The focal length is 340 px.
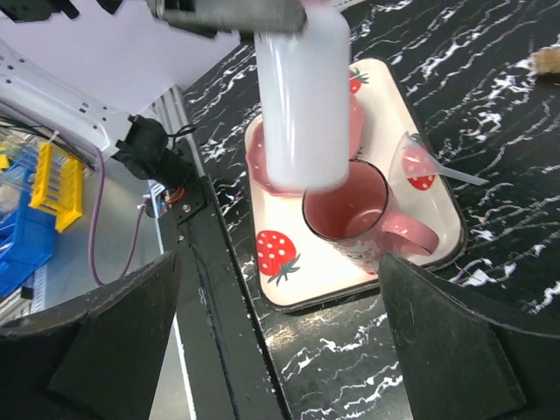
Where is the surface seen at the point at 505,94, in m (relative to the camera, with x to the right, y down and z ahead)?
(0.273, -0.146, 0.416)

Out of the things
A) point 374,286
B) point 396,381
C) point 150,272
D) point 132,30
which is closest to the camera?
point 150,272

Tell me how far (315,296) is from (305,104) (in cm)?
26.4

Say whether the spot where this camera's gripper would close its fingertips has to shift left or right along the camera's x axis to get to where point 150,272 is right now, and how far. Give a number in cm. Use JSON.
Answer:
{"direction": "left", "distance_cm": 4.3}

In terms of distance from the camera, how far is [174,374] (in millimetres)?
487

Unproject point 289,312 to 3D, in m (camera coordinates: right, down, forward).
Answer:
(0.007, 0.128, 0.441)

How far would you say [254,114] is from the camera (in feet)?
2.102

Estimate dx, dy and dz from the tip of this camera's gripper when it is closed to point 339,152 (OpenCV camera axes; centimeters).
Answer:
(4.1, -6.3, 9.4)

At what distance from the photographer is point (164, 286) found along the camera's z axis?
12.6cm

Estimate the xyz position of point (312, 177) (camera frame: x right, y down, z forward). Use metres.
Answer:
(0.021, -0.026, 0.243)

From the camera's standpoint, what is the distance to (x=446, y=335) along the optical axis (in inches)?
3.45

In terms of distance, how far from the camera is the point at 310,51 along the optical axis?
205 millimetres

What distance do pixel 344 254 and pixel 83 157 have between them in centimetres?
79.5

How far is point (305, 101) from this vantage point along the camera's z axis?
22.2 centimetres

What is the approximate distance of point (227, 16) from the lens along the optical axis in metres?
0.189

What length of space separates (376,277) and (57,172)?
0.818 m

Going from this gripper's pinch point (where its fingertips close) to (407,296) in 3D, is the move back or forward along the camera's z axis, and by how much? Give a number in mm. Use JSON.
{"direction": "back", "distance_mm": 35}

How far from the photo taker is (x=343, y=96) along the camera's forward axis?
0.761 feet

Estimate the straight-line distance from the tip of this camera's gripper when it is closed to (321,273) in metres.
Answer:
0.294

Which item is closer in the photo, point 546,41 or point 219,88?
point 546,41

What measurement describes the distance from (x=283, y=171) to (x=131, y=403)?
0.176m

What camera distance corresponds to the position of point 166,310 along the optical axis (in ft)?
0.421

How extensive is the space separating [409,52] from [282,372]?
0.489 metres

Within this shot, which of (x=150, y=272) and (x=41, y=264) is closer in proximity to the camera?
(x=150, y=272)

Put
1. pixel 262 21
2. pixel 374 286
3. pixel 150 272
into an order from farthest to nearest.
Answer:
pixel 374 286 → pixel 262 21 → pixel 150 272

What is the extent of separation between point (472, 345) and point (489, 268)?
32.4 cm

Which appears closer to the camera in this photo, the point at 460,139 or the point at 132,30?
the point at 460,139
